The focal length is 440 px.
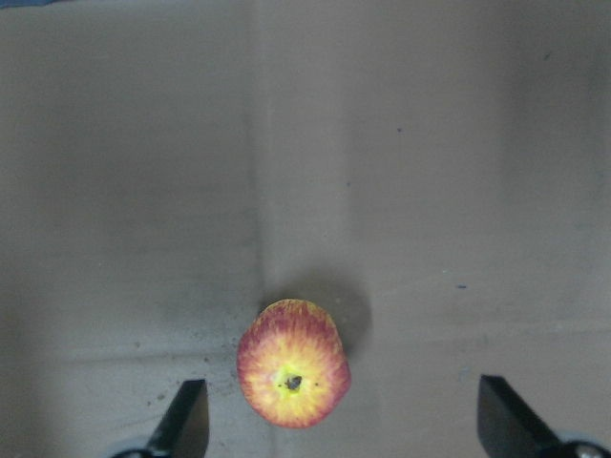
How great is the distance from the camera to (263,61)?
267mm

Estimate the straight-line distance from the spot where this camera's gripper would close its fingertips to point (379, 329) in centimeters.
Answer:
13.1

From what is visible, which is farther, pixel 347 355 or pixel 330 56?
pixel 347 355

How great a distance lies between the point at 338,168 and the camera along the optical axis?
0.900 ft

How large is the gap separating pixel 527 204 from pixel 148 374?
0.266m

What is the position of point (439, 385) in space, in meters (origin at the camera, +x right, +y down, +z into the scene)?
(0.087, 0.102, 0.291)

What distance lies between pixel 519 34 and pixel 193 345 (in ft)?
0.918

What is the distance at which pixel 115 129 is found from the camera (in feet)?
0.891

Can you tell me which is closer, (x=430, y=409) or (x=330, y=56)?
(x=330, y=56)

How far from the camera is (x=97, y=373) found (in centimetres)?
28.9

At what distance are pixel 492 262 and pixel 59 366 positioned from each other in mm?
288

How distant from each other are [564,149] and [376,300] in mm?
150

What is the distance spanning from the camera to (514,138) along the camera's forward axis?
273 mm

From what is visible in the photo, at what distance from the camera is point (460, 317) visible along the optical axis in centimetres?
28.6

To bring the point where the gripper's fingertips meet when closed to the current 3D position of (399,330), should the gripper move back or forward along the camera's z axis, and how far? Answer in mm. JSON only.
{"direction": "forward", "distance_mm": 126}

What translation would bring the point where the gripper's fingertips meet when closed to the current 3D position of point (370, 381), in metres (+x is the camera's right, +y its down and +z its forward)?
(0.030, 0.041, 0.130)

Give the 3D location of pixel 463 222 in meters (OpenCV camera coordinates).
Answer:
(0.099, -0.005, 0.279)

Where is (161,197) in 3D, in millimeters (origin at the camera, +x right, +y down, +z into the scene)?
(-90, -20, 276)

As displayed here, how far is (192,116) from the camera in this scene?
0.270 m

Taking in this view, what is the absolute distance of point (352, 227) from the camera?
0.914 ft

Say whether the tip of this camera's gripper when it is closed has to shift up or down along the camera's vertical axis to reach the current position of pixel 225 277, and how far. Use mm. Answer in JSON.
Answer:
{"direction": "up", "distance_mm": 28}

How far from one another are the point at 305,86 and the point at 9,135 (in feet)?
0.609

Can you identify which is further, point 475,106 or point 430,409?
point 430,409

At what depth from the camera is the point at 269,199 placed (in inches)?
10.87

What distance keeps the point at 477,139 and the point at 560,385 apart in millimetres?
172
